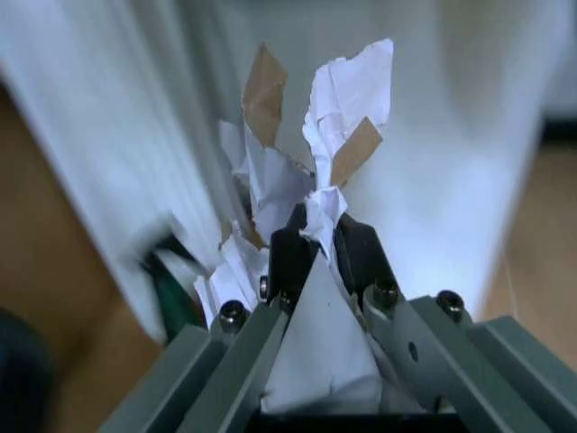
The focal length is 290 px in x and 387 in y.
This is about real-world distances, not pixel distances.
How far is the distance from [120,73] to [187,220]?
0.20 m

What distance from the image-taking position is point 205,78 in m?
0.52

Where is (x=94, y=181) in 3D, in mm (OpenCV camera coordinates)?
(-296, -44, 444)

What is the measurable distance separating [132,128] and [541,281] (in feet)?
2.27

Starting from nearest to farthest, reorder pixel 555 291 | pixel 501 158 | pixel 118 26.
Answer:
1. pixel 501 158
2. pixel 118 26
3. pixel 555 291

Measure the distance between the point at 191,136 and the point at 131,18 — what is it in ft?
0.48

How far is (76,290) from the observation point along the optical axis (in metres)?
0.58

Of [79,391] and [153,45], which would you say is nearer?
[153,45]

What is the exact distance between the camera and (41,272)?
0.52m

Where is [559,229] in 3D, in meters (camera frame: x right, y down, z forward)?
(0.513, 0.014, 0.545)

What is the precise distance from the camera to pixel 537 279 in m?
0.50

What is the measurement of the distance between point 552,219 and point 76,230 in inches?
36.60

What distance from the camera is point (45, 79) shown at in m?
0.39

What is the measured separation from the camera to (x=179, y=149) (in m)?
0.46

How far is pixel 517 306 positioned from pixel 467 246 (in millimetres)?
263

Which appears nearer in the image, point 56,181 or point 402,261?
point 402,261

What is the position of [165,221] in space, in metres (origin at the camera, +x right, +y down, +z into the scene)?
(-0.211, 0.002, 0.507)

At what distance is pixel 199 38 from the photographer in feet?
1.64

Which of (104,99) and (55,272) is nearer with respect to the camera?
(104,99)

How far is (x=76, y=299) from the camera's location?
578 millimetres

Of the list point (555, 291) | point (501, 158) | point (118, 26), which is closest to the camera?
point (501, 158)

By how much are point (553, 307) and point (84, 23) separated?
0.75 m

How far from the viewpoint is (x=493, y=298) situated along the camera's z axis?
1.631 feet
